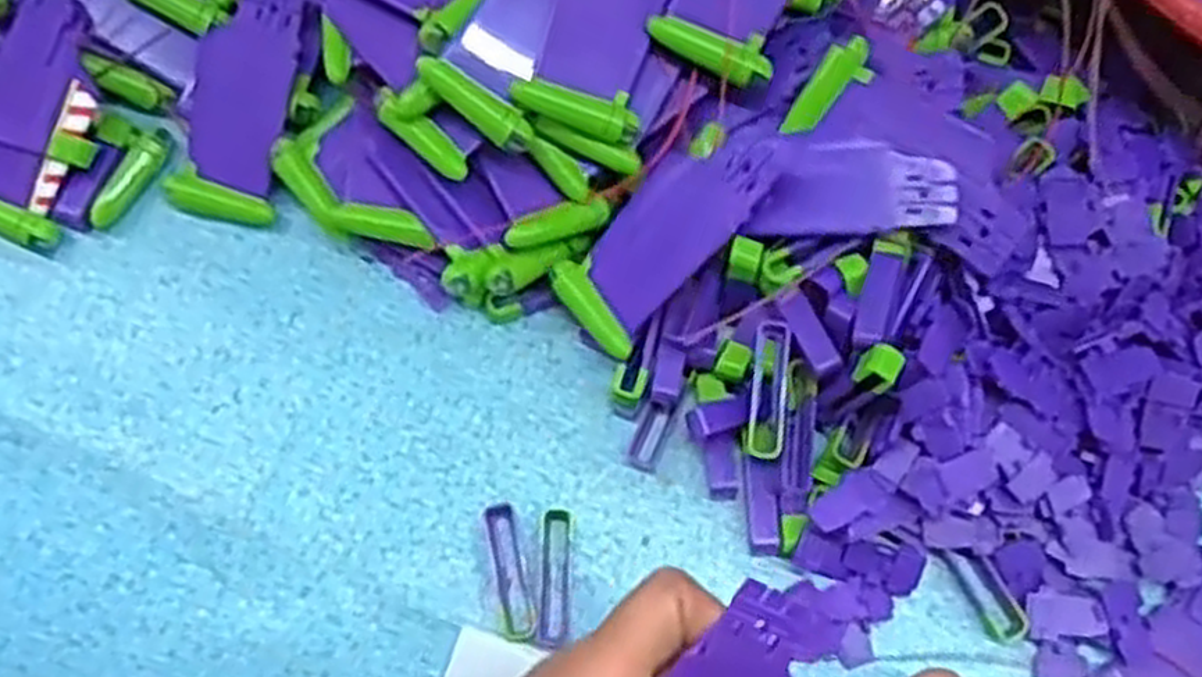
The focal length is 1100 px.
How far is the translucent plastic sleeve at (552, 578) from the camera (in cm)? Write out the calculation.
Edge pixels: (558, 509), (553, 648)
True span ~ 4.8 cm
Span in the image = sqrt((558 - 553)**2 + (648 - 509)**2) = 139 px
Distance from the camera = focal length * true span / span in the image = 1100 * 4.8 / 139 = 38.0 cm
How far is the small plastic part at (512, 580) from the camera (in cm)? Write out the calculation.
Edge pixels: (499, 503), (521, 642)
True span ~ 4.9 cm
Span in the image = sqrt((521 - 499)**2 + (642 - 503)**2) = 141 px
Distance from the camera = focal length * true span / span in the image = 1100 * 4.9 / 141 = 38.2 cm
